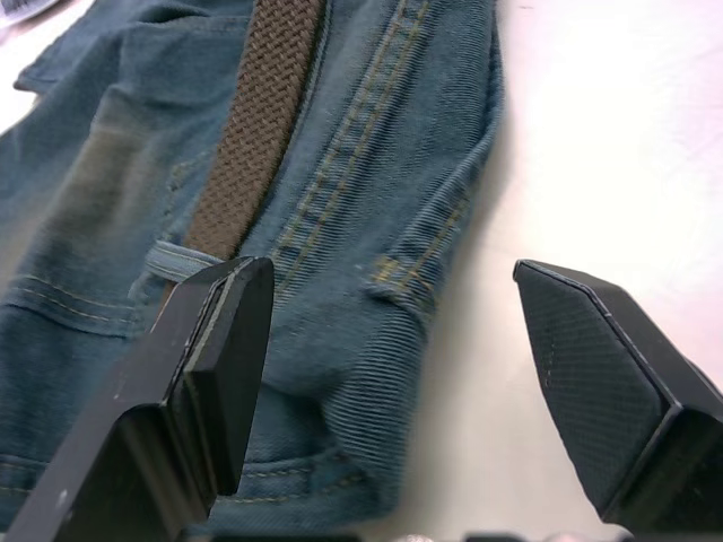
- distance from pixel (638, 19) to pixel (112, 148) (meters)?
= 0.219
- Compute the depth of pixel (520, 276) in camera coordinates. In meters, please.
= 0.097
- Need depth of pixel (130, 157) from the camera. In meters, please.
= 0.208
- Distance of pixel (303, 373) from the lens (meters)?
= 0.116
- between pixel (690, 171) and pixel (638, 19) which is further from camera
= pixel (638, 19)
